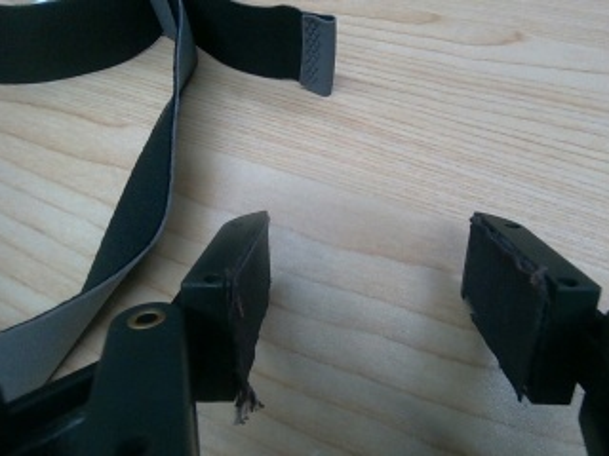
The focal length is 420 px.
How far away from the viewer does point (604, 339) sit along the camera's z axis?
0.06m

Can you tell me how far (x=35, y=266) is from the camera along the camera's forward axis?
0.12 m

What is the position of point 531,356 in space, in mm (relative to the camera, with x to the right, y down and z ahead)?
(38, 21, 67)

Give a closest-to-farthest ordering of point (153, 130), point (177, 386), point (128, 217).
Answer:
point (177, 386), point (128, 217), point (153, 130)

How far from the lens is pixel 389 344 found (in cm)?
10.2

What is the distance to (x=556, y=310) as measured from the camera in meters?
0.06

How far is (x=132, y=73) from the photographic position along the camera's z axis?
157 mm

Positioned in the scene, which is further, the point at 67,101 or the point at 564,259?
the point at 67,101

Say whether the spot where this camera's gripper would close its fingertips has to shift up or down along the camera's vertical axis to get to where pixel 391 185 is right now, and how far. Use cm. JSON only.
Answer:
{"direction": "up", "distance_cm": 2.0}

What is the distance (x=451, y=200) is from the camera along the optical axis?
12.2cm

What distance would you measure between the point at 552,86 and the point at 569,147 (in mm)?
29

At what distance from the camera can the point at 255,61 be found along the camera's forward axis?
0.483 ft

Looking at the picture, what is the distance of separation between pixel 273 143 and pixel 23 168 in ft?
0.26

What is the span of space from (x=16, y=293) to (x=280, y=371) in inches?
2.94

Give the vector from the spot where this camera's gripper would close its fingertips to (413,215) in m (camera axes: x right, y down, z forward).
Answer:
(0.017, -0.010, 0.009)

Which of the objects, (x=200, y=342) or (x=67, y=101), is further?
(x=67, y=101)

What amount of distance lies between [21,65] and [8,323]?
0.311ft

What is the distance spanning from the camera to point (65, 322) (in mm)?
90

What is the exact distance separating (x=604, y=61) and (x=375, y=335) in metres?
0.14

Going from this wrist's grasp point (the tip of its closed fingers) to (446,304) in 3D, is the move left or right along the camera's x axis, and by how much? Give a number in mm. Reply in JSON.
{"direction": "right", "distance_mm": 22}

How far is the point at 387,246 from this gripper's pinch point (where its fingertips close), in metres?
0.01

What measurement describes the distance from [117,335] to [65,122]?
113 millimetres

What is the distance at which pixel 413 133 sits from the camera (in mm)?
136

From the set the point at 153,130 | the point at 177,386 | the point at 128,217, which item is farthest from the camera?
the point at 153,130

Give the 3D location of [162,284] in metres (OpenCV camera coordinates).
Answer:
(-0.038, 0.015, 0.113)

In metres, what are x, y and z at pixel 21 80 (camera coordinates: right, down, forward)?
(-0.103, -0.054, 0.155)

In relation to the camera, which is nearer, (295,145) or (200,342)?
(200,342)
